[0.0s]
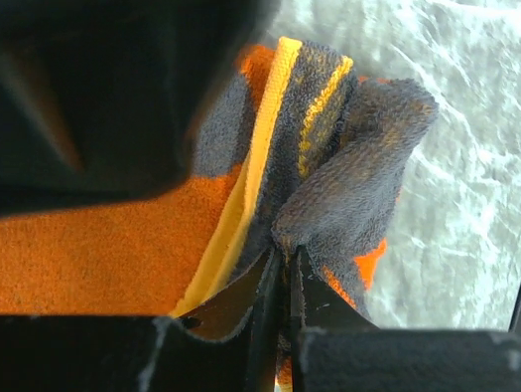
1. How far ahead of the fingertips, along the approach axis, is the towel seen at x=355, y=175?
13 millimeters
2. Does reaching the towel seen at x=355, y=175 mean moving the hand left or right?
right
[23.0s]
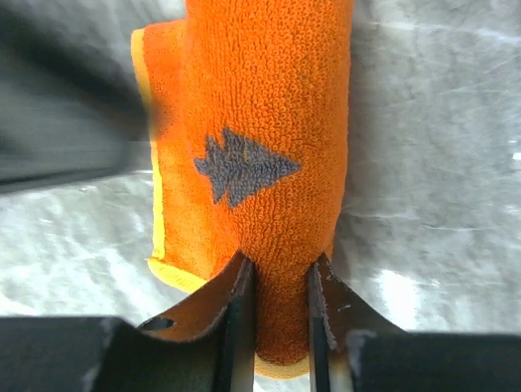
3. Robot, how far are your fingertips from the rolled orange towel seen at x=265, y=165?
44 millimeters
